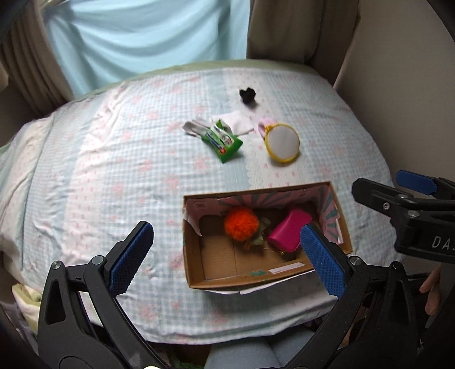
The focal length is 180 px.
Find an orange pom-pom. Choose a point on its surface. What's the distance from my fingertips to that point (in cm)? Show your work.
Where the fingertips would meet: pixel (227, 219), depth: about 13.1 cm
Orange pom-pom: pixel (241, 220), depth: about 33.6 cm
Ahead = object depth - fingertip depth = 33.6 - 13.1 = 20.5 cm
Right of the fingertips: about 2.6 cm
Down from the fingertips: about 5.8 cm
Total distance = sqrt(ahead^2 + right^2 + down^2) = sqrt(20.5^2 + 2.6^2 + 5.8^2) = 21.5 cm
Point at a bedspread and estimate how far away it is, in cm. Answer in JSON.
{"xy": [117, 162], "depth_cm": 46.9}
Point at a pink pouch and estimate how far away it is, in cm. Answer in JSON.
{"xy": [285, 237], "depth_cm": 33.5}
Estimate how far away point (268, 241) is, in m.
0.369
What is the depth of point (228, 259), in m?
0.351
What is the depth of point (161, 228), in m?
0.384
